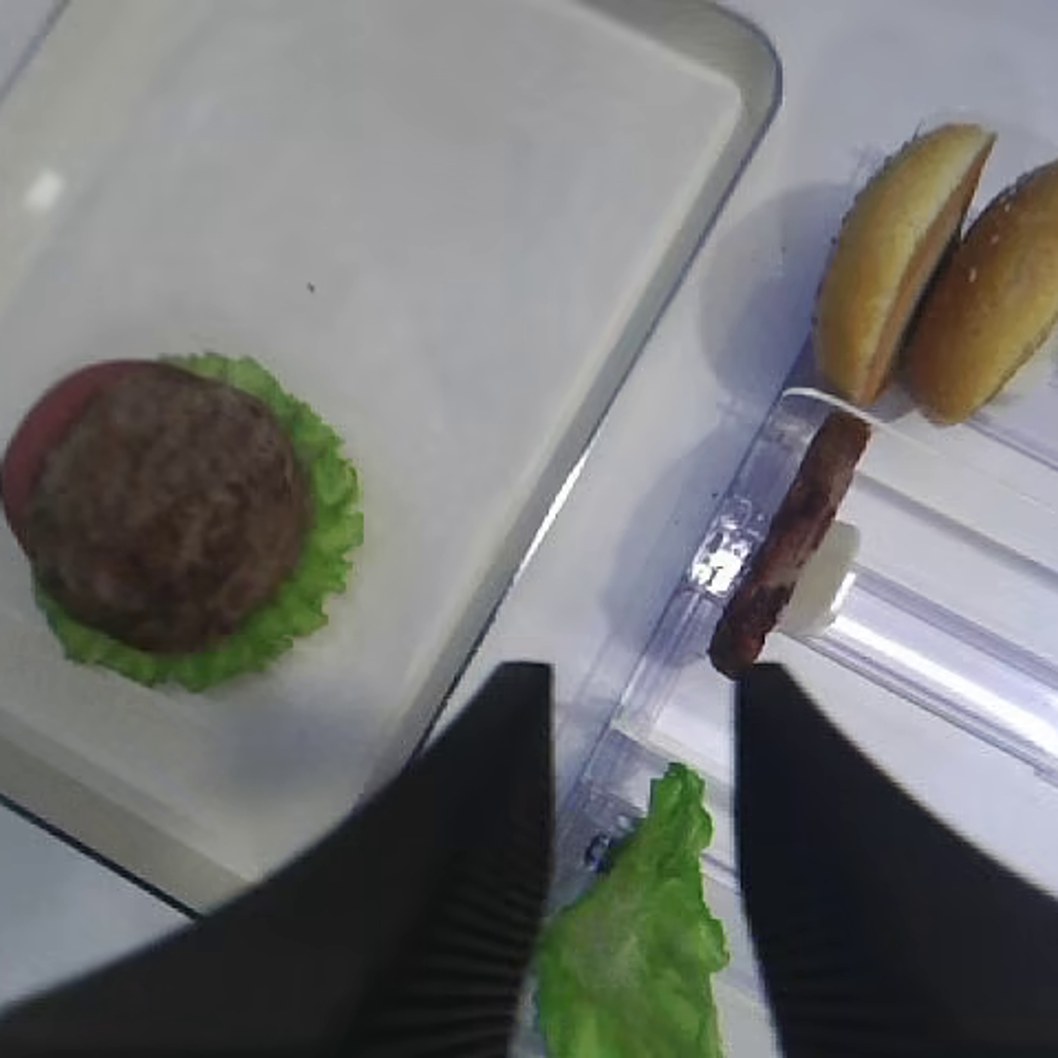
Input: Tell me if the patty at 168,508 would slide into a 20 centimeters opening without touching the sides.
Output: Yes.
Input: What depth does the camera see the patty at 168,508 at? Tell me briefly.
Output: Looks like 36 centimeters.
